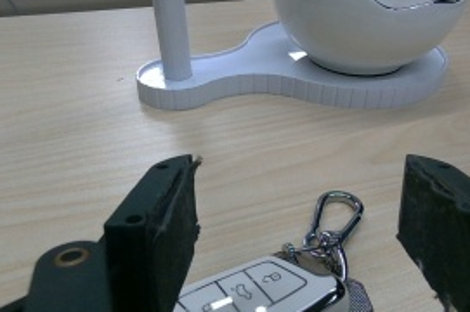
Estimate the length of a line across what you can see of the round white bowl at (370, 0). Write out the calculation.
Actual size ≈ 11.8 cm
Opposite edges: (276, 10), (462, 10)
Size in the image = 462 - 276 = 186 px
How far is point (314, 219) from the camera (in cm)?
17.3
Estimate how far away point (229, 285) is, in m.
0.12
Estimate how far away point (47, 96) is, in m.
0.26
